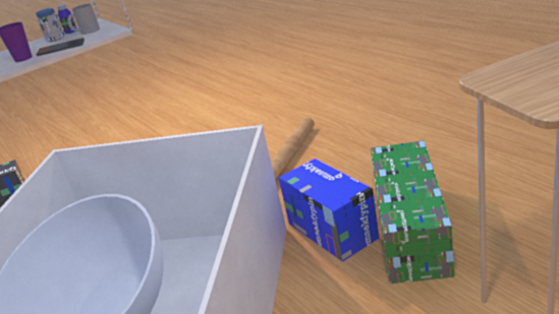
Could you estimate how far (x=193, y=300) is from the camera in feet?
2.400

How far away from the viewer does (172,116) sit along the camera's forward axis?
4.165 feet

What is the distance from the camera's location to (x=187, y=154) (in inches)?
30.66

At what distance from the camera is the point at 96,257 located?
0.628 meters

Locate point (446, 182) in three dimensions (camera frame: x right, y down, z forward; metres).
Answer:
(0.248, 0.038, 0.853)

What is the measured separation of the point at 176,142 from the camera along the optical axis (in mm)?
771

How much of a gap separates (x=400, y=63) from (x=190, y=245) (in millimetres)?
685

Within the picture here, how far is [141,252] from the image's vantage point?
0.607 m

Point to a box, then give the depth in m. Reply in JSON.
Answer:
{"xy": [330, 208], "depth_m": 0.710}

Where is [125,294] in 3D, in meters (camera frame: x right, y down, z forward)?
(-0.158, 0.141, 0.594)

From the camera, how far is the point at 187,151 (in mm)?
776

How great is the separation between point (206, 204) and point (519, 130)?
524 millimetres

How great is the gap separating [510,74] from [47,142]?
1055 millimetres

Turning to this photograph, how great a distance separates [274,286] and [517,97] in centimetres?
38.5

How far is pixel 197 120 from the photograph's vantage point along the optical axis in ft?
4.019

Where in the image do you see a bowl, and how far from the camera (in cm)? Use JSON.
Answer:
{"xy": [75, 287], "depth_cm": 61.9}
